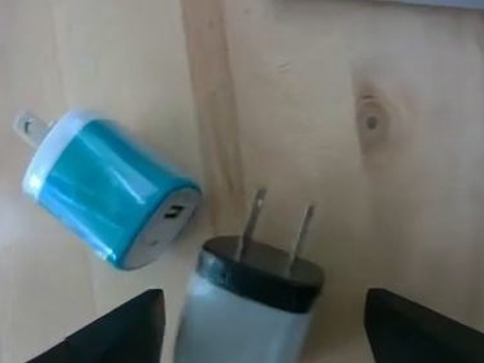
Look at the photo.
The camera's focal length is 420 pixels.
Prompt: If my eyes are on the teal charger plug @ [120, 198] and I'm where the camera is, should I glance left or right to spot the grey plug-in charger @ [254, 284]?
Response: Right.

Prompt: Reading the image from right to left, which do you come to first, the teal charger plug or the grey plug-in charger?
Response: The grey plug-in charger.

